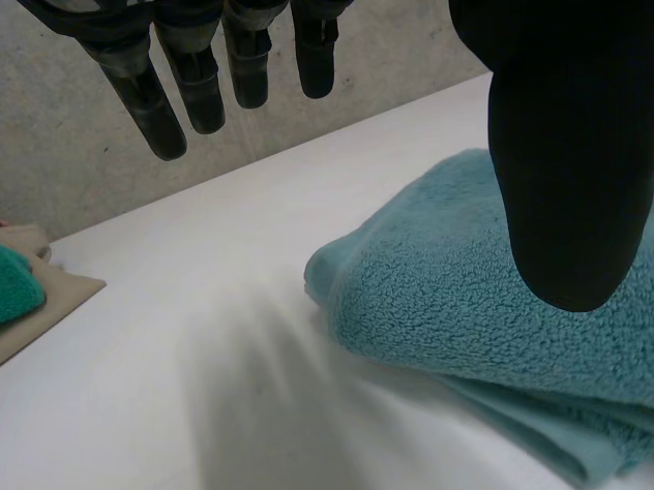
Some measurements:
Input: Out of the towel at (483,309) and pixel (33,31), which one is the farther away?
Output: Pixel (33,31).
Input: Pixel (290,196): more than 40 cm from the lens or not? Return a boolean.
Output: True
Input: is pixel (108,157) behind pixel (229,394) depth-wise
Return a boolean.
Output: True
